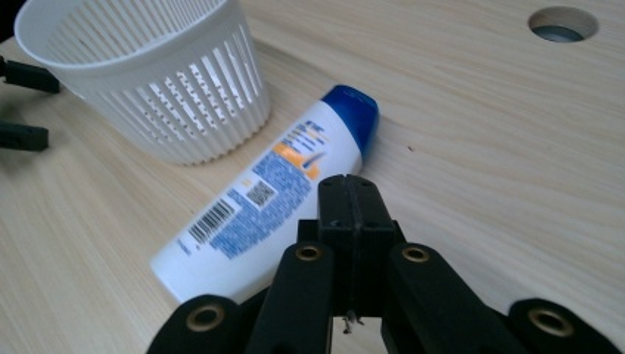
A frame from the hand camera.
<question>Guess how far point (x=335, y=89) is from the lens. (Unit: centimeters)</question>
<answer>Around 21.6 cm.</answer>
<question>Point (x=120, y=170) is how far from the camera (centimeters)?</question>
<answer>About 26.2 cm from the camera.</answer>
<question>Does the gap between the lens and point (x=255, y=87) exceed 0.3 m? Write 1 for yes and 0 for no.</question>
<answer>0</answer>
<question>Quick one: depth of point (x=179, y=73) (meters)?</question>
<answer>0.183 m or so.</answer>
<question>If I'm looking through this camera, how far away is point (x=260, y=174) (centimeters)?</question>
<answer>I'd estimate 19.1 cm.</answer>
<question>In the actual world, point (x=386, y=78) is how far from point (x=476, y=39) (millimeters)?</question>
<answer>About 86 mm, straight-line.</answer>
